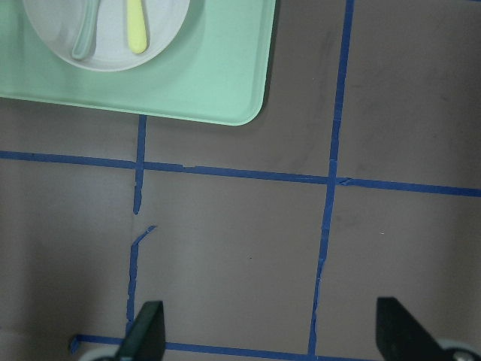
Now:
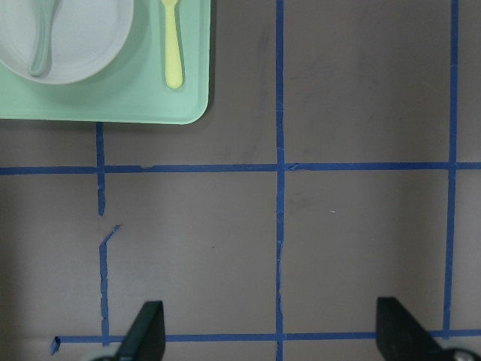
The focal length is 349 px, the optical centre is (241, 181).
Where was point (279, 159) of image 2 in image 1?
[330, 172]
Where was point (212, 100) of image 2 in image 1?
[266, 102]
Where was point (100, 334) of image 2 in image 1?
[124, 336]
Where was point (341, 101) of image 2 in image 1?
[405, 115]
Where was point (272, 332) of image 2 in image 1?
[303, 353]
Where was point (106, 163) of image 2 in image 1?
[146, 159]
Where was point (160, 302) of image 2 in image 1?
on the gripper
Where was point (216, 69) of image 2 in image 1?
[272, 69]
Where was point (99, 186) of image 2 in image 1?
[137, 183]
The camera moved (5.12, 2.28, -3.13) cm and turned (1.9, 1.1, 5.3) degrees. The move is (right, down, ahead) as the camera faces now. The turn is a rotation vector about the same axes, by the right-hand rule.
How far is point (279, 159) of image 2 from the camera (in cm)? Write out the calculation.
Match in image 1: (330, 172)
Lens distortion: small
Corrected for the turn = (330, 172) rotated by (-1.9, -1.1, -5.3) degrees = (322, 176)
Shift in x = 322 - 279 = 43 px
Pixels from centre = 322 - 241 = 81 px
Depth = (focal length * move right - pixels from centre * move ahead) / shift = (349 * 5.12 - 81 * (-3.13)) / 43 = (1786.88 - (-253.53)) / 43 = 2040.41 / 43 = 47.5 cm
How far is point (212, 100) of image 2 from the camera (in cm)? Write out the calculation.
Match in image 1: (266, 102)
Lens distortion: small
Corrected for the turn = (266, 102) rotated by (-1.9, -1.1, -5.3) degrees = (252, 112)
Shift in x = 252 - 212 = 40 px
Pixels from centre = 252 - 241 = 11 px
Depth = (focal length * move right - pixels from centre * move ahead) / shift = (349 * 5.12 - 11 * (-3.13)) / 40 = (1786.88 - (-34.43)) / 40 = 1821.31 / 40 = 45.5 cm
